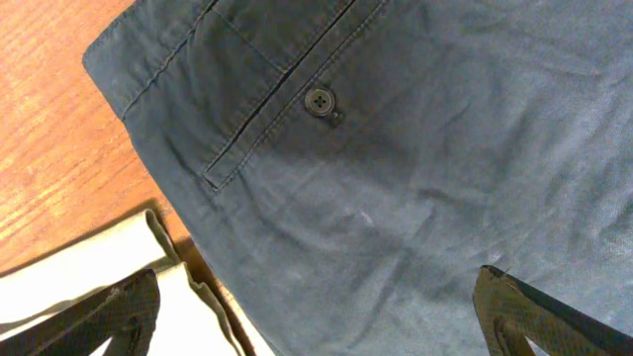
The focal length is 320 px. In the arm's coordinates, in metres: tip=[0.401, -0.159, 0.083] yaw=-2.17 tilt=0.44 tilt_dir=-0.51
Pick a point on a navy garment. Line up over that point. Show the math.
Navy garment: pixel (350, 216)
Going straight down, the gripper lands at: (320, 245)
Offset right in the image: about 0.015 m
Offset up in the image: about 0.015 m
Image right, in the arm's axes = (cos(yaw), sin(yaw)) = (cos(-2.17), sin(-2.17)) = (-0.564, -0.826)
Image up, in the arm's axes = (-sin(yaw), cos(yaw)) = (0.826, -0.564)
Move = offset right * image right + offset up * image up = 0.015 * (-0.564, -0.826) + 0.015 * (0.826, -0.564) = (0.004, -0.021) m
Goal = tip + move = (0.401, -0.159) + (0.004, -0.021) = (0.405, -0.180) m
Distance to move = sqrt(0.004^2 + (-0.021)^2) = 0.021 m
Already lined up (within 0.02 m)? 0.021 >= 0.02, so no
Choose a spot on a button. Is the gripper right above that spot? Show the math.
Button: pixel (319, 97)
Going straight down, the gripper lands at: (320, 245)
Offset right in the image: about 0.000 m
Offset up in the image: about 0.076 m
Image right, in the arm's axes = (cos(yaw), sin(yaw)) = (cos(-2.17), sin(-2.17)) = (-0.564, -0.826)
Image up, in the arm's axes = (-sin(yaw), cos(yaw)) = (0.826, -0.564)
Move = offset right * image right + offset up * image up = 0.000 * (-0.564, -0.826) + 0.076 * (0.826, -0.564) = (0.063, -0.043) m
Goal = tip + move = (0.401, -0.159) + (0.063, -0.043) = (0.464, -0.202) m
Distance to move = sqrt(0.063^2 + (-0.043)^2) = 0.076 m
Lined up (within 0.02 m)? 0.076 >= 0.02, so no
